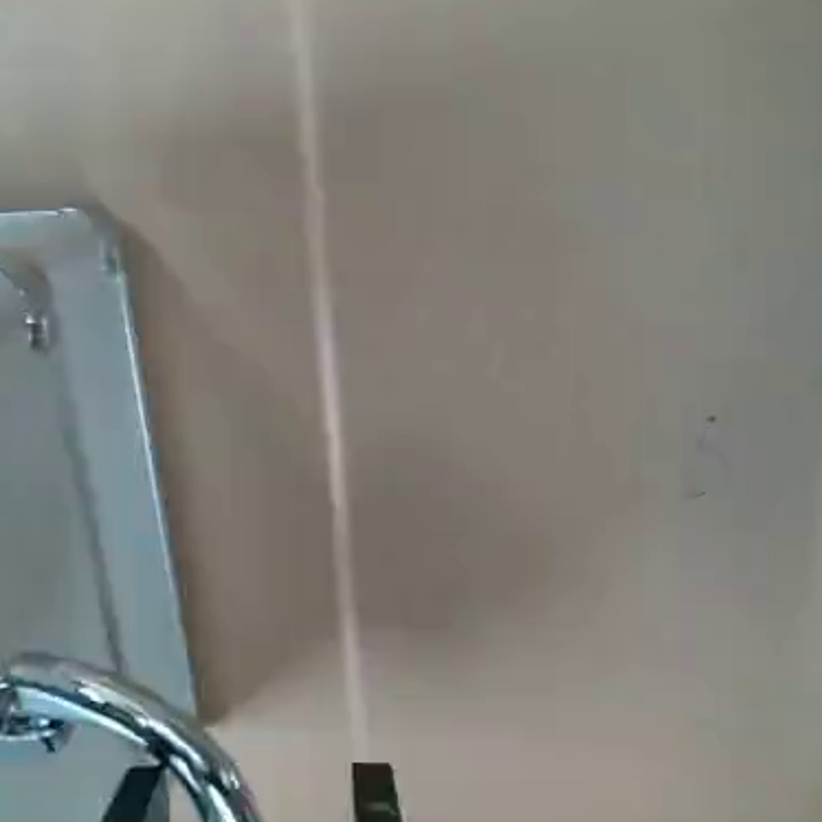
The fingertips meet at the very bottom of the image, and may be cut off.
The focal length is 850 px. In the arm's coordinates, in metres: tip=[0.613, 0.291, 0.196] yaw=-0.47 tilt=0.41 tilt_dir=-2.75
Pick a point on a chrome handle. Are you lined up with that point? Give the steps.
Chrome handle: pixel (196, 770)
Where the gripper would land: (426, 448)
Gap right in the picture ≈ -0.013 m
Gap up in the picture ≈ 0.007 m, after correcting for the viewing angle (in raw pixels, the point is below the landing spot)
Picture right, in the arm's axes = (cos(yaw), sin(yaw)) = (cos(-0.47), sin(-0.47)) = (0.892, -0.453)
Picture up, in the arm's axes = (-sin(yaw), cos(yaw)) = (0.453, 0.892)
Move = gap right × picture right + gap up × picture up = -0.013 × (0.892, -0.453) + 0.007 × (0.453, 0.892) = (-0.008, 0.012) m
Target = tip + move = (0.613, 0.291) + (-0.008, 0.012) = (0.605, 0.303) m
Length of the move = √((-0.008)² + 0.012²) = 0.014 m
Lined up (within 0.02 m)? 0.014 < 0.02, so yes
